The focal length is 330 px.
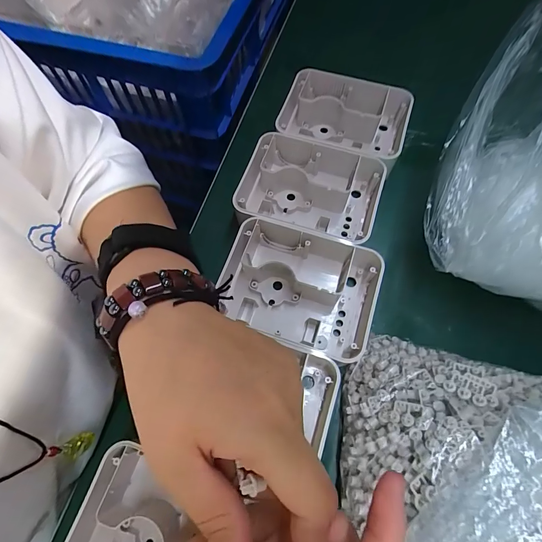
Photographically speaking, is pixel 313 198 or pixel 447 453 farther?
pixel 313 198

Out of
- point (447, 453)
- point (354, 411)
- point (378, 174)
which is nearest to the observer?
point (447, 453)

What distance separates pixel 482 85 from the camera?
226 mm

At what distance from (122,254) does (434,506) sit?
0.224 meters

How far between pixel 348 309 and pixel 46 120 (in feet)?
0.857

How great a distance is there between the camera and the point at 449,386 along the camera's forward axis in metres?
0.221

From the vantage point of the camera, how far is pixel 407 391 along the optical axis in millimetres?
228

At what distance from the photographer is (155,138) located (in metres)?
0.446

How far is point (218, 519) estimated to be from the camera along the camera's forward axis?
122mm

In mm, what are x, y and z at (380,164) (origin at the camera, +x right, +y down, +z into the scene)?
(104, -100, 306)

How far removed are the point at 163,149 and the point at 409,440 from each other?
0.453 metres

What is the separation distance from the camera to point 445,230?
0.232 metres

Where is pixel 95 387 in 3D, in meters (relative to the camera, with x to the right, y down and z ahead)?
(-0.127, 0.085, 0.235)

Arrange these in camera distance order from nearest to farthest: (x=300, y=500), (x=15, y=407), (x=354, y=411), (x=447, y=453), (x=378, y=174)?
(x=300, y=500) < (x=15, y=407) < (x=447, y=453) < (x=354, y=411) < (x=378, y=174)

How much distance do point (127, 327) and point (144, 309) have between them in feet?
0.037

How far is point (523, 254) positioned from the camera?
0.191 meters

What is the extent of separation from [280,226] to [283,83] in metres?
0.227

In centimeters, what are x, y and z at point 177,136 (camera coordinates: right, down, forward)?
(-12.3, -17.7, 42.8)

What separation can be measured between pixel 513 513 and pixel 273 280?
218mm

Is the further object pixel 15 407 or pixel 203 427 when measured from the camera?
pixel 15 407

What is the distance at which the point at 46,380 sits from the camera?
0.187 metres

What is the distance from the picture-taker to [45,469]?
199 millimetres

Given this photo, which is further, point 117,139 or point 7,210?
point 117,139
